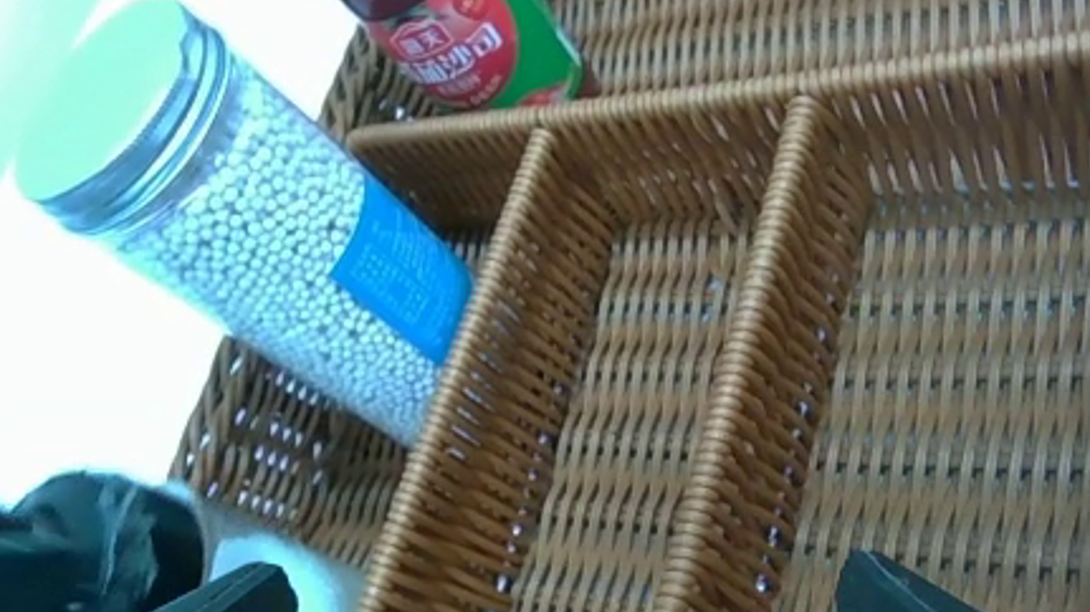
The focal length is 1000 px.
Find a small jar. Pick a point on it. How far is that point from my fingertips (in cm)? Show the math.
Where the fingertips would meet: at (562, 580), depth ≈ 14.9 cm
Small jar: at (163, 150), depth ≈ 21.4 cm
Forward = object depth − fingertip depth = 21.4 − 14.9 = 6.5 cm
Right of the fingertips ≈ -8.9 cm
Down from the fingertips ≈ -8.5 cm
Distance = √(forward² + right² + down²) = √(6.5² + (-8.9)² + (-8.5)²) = 13.9 cm
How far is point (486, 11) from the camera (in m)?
0.31
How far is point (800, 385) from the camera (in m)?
0.26
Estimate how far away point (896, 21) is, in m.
0.31
